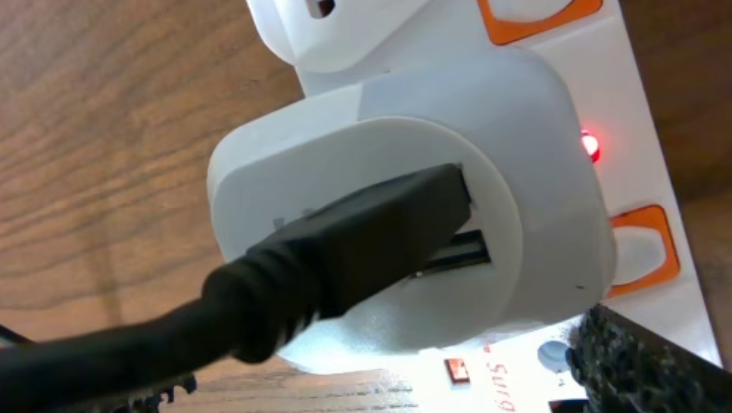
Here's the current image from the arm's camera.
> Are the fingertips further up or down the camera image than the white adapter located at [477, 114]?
down
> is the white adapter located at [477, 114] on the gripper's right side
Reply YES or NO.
YES
